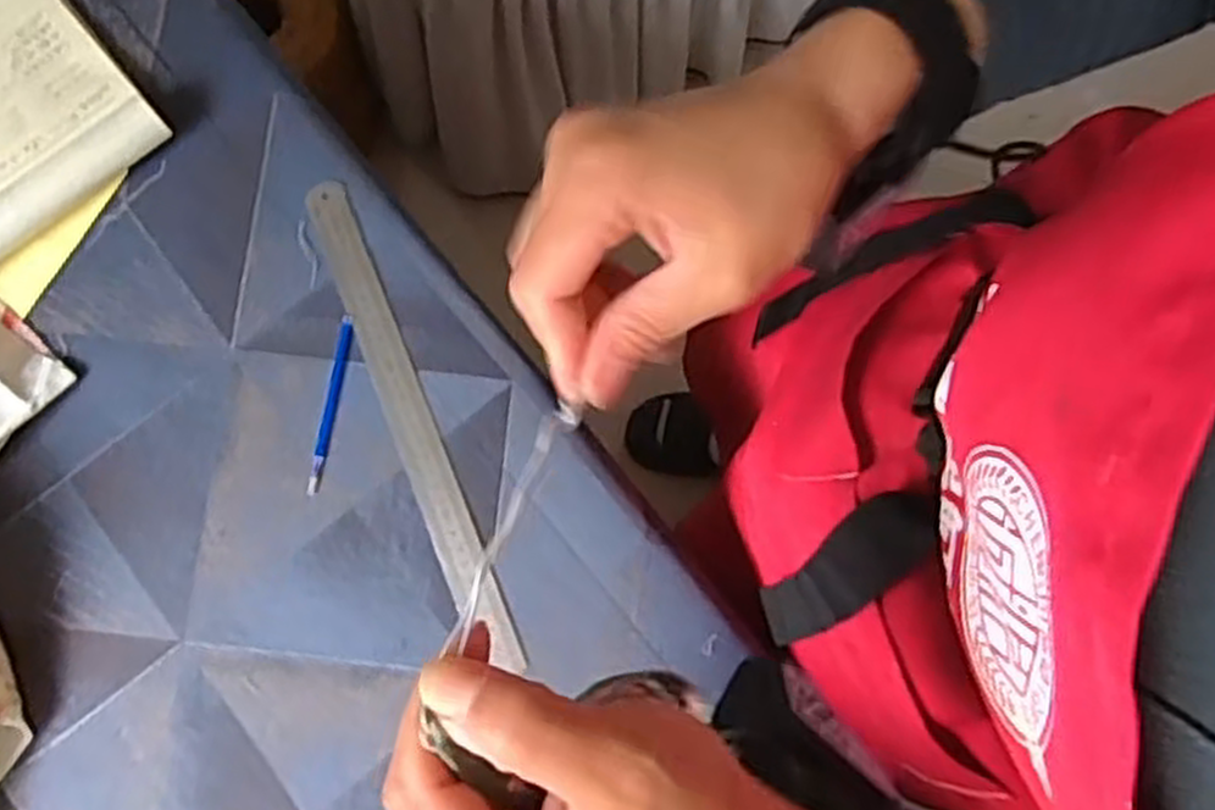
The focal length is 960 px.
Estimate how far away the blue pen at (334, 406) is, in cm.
59.4
